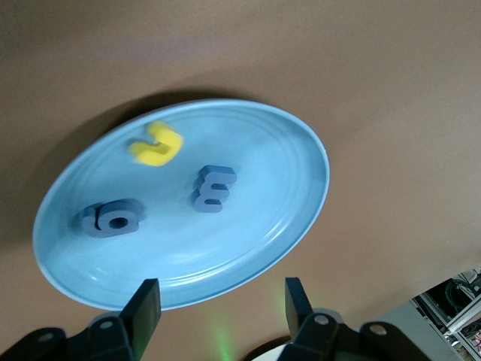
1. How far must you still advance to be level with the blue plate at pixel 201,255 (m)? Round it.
around 0.08 m
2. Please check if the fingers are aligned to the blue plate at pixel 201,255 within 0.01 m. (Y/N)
N
